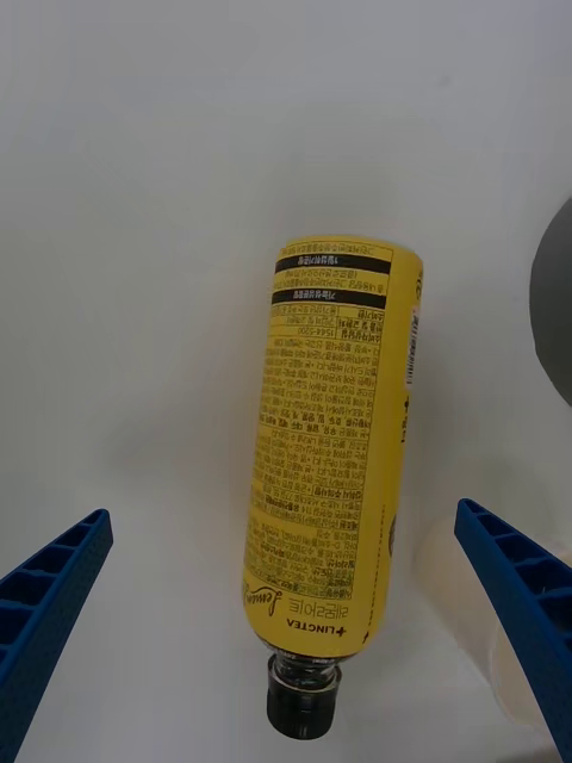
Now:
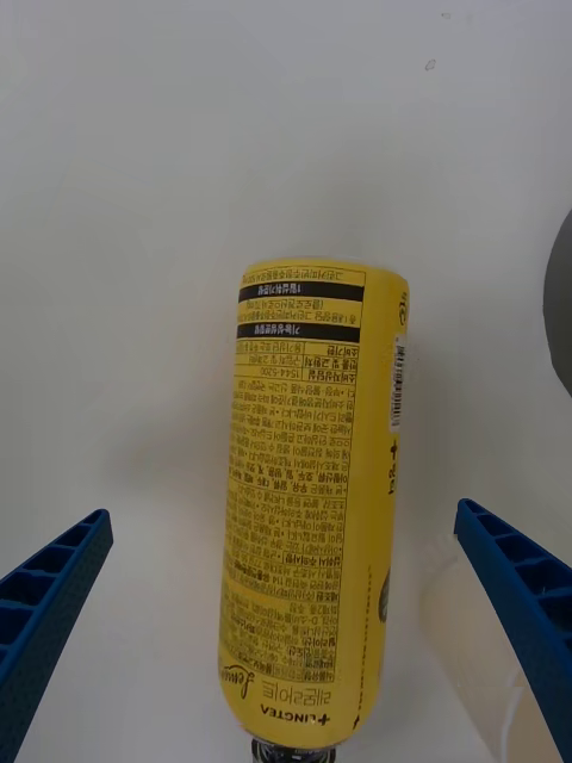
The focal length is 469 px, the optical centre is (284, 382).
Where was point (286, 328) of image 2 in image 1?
[323, 293]
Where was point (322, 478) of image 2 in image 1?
[349, 423]
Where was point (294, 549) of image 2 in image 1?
[323, 483]
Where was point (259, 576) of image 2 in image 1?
[289, 507]
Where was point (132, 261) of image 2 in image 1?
[172, 233]
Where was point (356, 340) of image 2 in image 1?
[383, 306]
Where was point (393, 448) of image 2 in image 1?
[406, 403]
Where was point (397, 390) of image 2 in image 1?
[411, 354]
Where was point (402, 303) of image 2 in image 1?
[418, 280]
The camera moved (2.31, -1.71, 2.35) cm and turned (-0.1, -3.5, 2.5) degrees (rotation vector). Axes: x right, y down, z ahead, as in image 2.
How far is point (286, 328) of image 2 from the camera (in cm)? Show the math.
In image 1: (323, 293)
Lens distortion: small
Corrected for the turn = (323, 293) rotated by (0.1, 3.5, -2.5) degrees = (348, 289)
Disparity in x = 348 - 286 = 62 px
Pixels from centre = 348 - 284 = 64 px
Depth = (focal length · move right - pixels from centre · move ahead) / disparity = (469 · 2.31 - 64 · 2.35) / 62 = (1083.39 - 150.4) / 62 = 932.99 / 62 = 15.0 cm
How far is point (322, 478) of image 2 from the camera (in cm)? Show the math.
In image 1: (349, 423)
Lens distortion: small
Corrected for the turn = (349, 423) rotated by (0.1, 3.5, -2.5) degrees = (380, 419)
Disparity in y = 419 - 478 = -59 px
Pixels from centre = 419 - 382 = 37 px
Depth = (focal length · move down - pixels from centre · move ahead) / disparity = (469 · (-1.71) - 37 · 2.35) / (-59) = (-801.99 - 86.95) / (-59) = -888.94 / (-59) = 15.1 cm
